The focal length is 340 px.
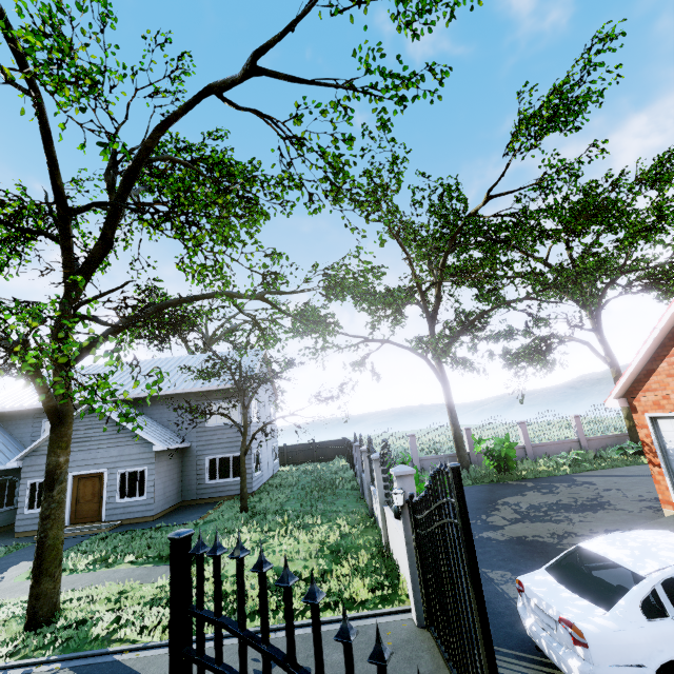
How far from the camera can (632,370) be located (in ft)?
31.0

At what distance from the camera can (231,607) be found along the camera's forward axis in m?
7.07

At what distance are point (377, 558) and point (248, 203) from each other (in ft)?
38.1

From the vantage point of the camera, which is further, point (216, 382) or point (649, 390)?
point (216, 382)

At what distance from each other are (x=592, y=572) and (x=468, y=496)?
9549 mm

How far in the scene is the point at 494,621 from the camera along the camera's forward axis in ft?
18.9

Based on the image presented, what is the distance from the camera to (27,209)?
9.62 m

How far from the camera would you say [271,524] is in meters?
11.6

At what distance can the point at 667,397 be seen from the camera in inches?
348

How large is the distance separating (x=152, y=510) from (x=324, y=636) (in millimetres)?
12654

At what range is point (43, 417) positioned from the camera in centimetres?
1902

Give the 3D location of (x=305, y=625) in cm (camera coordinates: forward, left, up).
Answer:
(631, 58, -540)

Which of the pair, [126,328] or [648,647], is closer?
[648,647]

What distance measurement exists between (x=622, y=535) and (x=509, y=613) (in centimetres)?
243

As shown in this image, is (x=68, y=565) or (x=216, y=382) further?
(x=216, y=382)

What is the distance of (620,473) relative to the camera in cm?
1535

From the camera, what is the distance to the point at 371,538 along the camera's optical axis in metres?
10.1

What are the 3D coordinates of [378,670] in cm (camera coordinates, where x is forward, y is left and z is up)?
(150, -18, -148)

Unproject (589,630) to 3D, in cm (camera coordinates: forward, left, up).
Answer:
(383, -287, -334)

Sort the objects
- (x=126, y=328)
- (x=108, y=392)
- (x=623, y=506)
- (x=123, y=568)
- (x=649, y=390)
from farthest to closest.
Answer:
1. (x=623, y=506)
2. (x=123, y=568)
3. (x=649, y=390)
4. (x=126, y=328)
5. (x=108, y=392)

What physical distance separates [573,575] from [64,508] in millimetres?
10364

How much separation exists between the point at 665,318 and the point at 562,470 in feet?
36.9

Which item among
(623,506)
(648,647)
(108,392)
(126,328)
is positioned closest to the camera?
(648,647)
